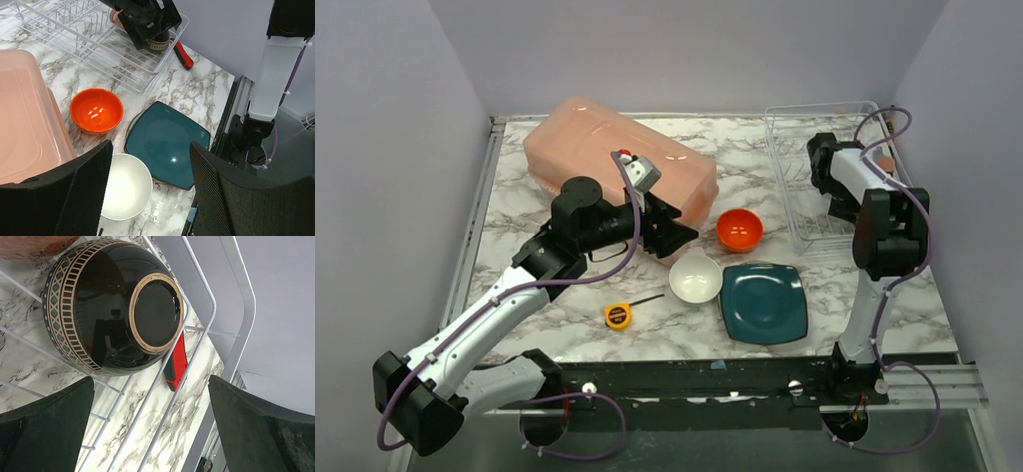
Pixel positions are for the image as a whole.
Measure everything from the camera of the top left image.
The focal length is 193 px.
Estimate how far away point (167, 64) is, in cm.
64.6
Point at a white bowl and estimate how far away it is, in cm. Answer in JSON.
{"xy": [125, 187], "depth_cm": 40.1}
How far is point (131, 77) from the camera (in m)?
0.566
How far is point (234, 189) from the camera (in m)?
0.061
